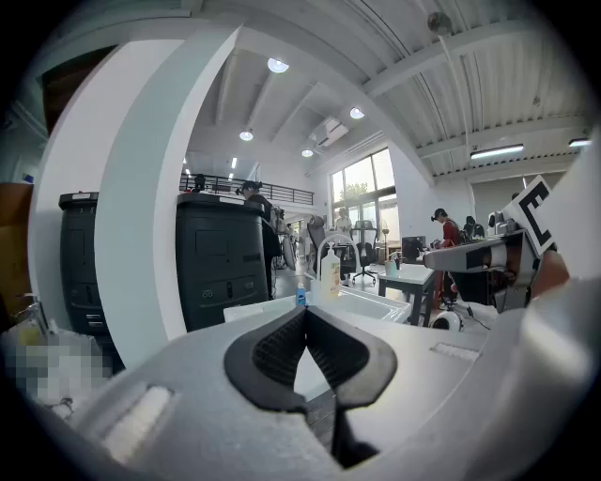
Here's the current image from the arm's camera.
- What depth does the camera see the point at 419,289 at?
A. 4.9 ft B. 2.8 ft
- B
- depth from camera for the point at 325,209
A. 9.2 ft B. 22.0 ft C. 14.3 ft
- B
- quick q: the point at 379,201 farther from cam than the point at 257,246?
A. No B. Yes
- B
